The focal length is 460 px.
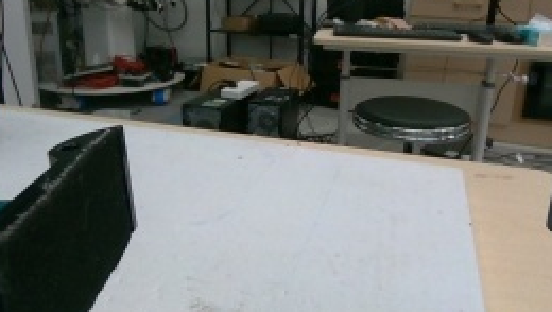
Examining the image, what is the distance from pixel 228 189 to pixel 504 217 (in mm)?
258

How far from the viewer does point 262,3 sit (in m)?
3.350

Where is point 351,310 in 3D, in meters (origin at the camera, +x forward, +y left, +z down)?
(0.289, -0.047, 0.095)

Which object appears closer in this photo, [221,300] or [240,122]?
[221,300]

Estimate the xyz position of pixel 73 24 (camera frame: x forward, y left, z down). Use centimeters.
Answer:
(307.6, 136.6, -88.9)

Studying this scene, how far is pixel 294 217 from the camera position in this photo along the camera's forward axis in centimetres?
39.5

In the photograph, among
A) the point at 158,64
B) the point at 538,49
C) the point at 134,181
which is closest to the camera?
the point at 134,181

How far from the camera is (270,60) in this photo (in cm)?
320.0

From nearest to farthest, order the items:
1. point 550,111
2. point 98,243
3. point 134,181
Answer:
point 98,243
point 134,181
point 550,111

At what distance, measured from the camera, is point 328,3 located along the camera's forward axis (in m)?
3.078

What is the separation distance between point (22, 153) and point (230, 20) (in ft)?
9.361

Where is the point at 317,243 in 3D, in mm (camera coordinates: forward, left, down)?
(361, -32, 67)

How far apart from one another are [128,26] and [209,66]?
82.9cm

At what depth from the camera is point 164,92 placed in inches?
120.18

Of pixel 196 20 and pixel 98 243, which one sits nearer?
pixel 98 243

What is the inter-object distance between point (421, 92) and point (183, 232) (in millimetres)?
1696

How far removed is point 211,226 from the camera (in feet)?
1.248

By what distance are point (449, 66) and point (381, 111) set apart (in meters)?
1.298

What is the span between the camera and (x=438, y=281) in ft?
1.047

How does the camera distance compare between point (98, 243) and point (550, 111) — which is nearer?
point (98, 243)

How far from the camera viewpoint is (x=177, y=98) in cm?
316.2

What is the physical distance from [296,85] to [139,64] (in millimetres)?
1079

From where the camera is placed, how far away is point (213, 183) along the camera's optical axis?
45.4 cm
